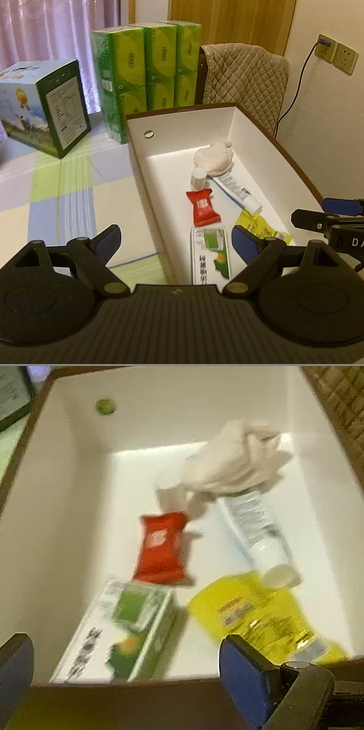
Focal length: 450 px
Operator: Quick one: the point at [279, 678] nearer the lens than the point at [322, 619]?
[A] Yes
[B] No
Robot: [A] Yes
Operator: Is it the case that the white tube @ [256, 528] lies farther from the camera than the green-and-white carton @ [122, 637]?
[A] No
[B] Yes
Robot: [B] Yes
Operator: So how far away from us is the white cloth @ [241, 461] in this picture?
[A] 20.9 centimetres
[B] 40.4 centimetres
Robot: [B] 40.4 centimetres
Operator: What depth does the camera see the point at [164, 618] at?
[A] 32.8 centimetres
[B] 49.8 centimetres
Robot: [A] 32.8 centimetres
